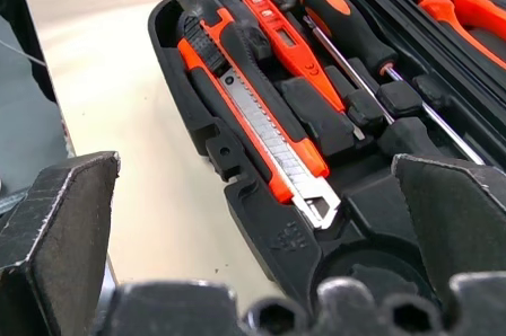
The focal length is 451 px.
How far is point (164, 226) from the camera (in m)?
0.216
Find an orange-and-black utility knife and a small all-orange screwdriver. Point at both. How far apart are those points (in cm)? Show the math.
Orange-and-black utility knife: pixel (261, 115), depth ≈ 23.0 cm
Small all-orange screwdriver: pixel (287, 46), depth ≈ 26.0 cm
Difference across the image ≈ 4.6 cm
Depth difference = 26.0 - 23.0 = 3.0 cm
Distance = sqrt(difference across the image^2 + depth difference^2) = sqrt(4.6^2 + 3.0^2) = 5.5 cm
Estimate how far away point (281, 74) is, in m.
0.264
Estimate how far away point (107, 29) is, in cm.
30.1
